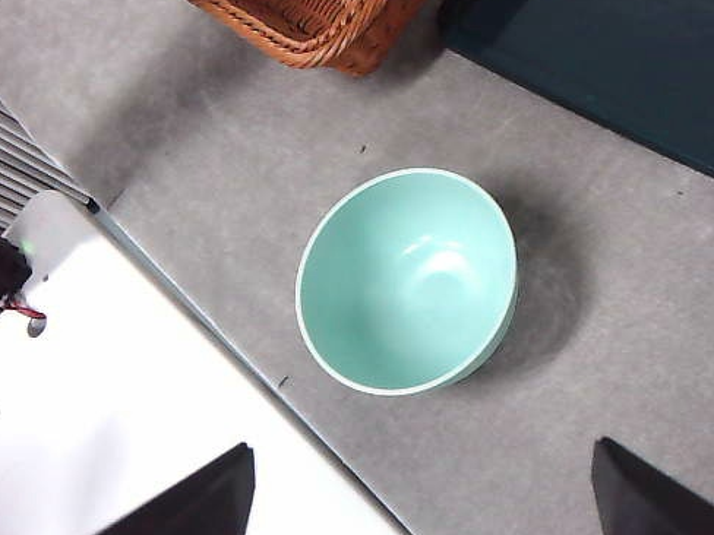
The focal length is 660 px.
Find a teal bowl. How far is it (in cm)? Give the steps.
Pixel: (407, 281)
Endpoints: (407, 170), (407, 393)
Span in pixels = 393 - 170 = 223 px
Physical span: about 11.7 cm
Distance = focal length * physical span / span in pixels = 660 * 11.7 / 223 = 34.6 cm
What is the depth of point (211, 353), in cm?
42.5
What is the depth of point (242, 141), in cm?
47.3
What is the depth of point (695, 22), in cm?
36.5
